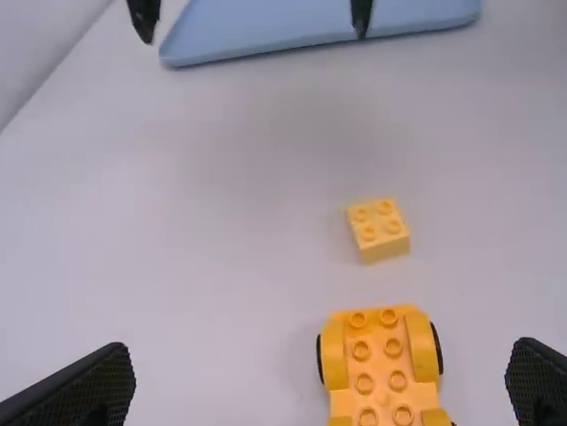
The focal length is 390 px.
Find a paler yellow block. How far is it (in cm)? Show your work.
Position in the image: (381, 231)
Opposite edges: (372, 202), (388, 258)
Apparent span = sqrt((388 - 372)**2 + (258 - 202)**2) = 58 px
True span ~ 3.8 cm
Depth = focal length * true span / apparent span = 390 * 3.8 / 58 = 25.6 cm
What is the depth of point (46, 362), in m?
0.25
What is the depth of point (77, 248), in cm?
31.0
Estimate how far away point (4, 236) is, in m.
0.33
